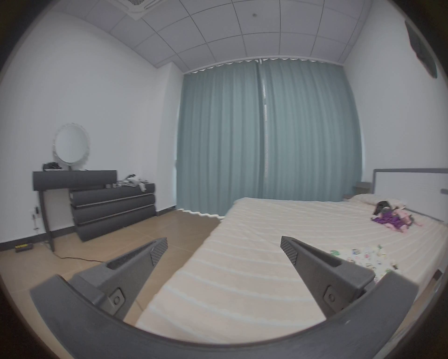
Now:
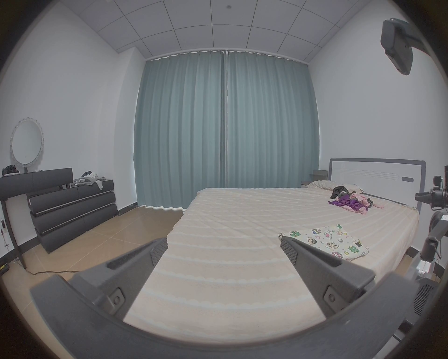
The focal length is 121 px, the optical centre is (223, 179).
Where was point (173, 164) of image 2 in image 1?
[212, 172]
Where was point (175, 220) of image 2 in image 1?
[211, 226]
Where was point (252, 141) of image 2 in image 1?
[292, 150]
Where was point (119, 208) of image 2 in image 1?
[158, 210]
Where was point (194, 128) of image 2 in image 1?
[234, 138]
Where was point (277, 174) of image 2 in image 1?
[317, 186]
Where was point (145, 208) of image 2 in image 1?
[182, 212]
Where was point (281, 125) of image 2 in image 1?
[322, 133]
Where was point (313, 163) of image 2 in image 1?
[356, 174]
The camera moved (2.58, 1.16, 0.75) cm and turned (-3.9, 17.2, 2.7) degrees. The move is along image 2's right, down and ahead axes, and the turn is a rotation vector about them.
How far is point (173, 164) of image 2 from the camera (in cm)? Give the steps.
In image 1: (212, 172)
Lens distortion: small
Corrected for the turn = (212, 172) rotated by (3.9, -17.2, -2.7) degrees = (172, 164)
Shift in x = 172 − 173 = -1 px, too small to triangulate
Depth by eye ≈ 180.2 cm
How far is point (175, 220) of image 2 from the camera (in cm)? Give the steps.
In image 1: (211, 226)
Lens distortion: small
Corrected for the turn = (211, 226) rotated by (3.9, -17.2, -2.7) degrees = (175, 221)
Shift in y = 221 − 220 = 1 px, too small to triangulate
Depth by eye ≈ 153.0 cm
